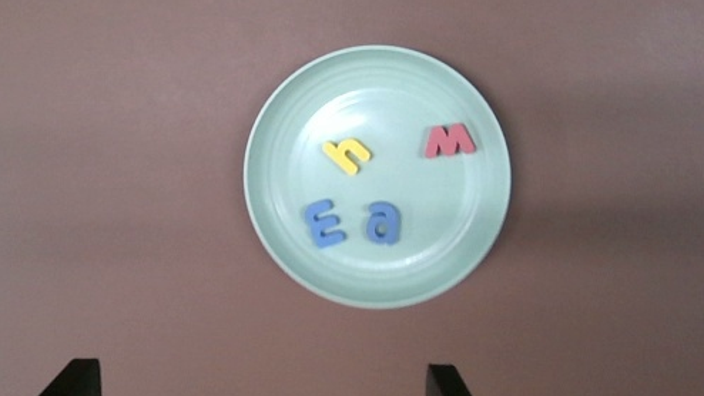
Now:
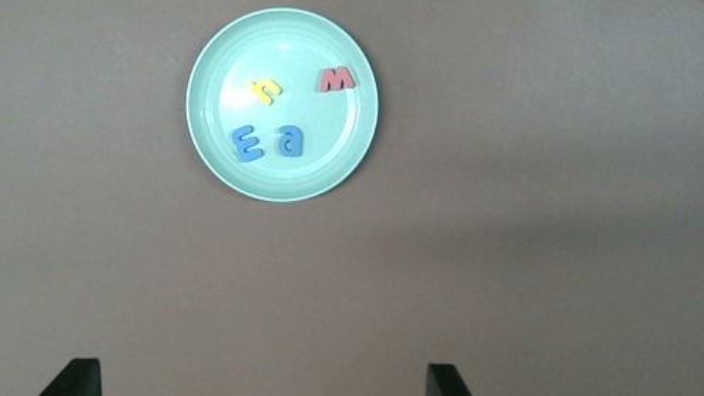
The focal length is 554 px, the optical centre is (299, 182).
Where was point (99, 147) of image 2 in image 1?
[140, 219]
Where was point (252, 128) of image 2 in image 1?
[332, 204]
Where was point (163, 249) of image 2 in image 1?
[218, 349]
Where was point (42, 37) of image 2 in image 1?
[72, 84]
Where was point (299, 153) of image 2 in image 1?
[396, 239]
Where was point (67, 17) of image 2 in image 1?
[101, 58]
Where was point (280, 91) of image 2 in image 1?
[369, 156]
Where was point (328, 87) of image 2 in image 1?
[437, 151]
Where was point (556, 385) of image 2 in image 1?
out of view
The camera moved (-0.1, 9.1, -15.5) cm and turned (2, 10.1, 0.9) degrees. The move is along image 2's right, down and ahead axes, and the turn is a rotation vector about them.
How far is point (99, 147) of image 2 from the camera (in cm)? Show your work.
Match in image 1: (140, 219)
Lens distortion: small
With the camera's turn undone = (140, 219) rotated by (-2, -10.1, -0.9) degrees = (28, 245)
Shift in y = 245 - 147 = 98 px
Pixels from centre = 245 - 182 = 63 px
Depth = (focal length * move down - pixels from centre * move ahead) / shift = (554 * 9.1 - 63 * (-15.5)) / 98 = (5041.4 - (-976.5)) / 98 = 6017.9 / 98 = 61.4 cm
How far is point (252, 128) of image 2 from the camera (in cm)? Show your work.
Match in image 1: (332, 204)
Lens distortion: small
With the camera's turn undone = (332, 204) rotated by (-2, -10.1, -0.9) degrees = (234, 224)
Shift in y = 224 - 128 = 96 px
Pixels from centre = 224 - 182 = 42 px
Depth = (focal length * move down - pixels from centre * move ahead) / shift = (554 * 9.1 - 42 * (-15.5)) / 96 = (5041.4 - (-651)) / 96 = 5692.4 / 96 = 59.3 cm
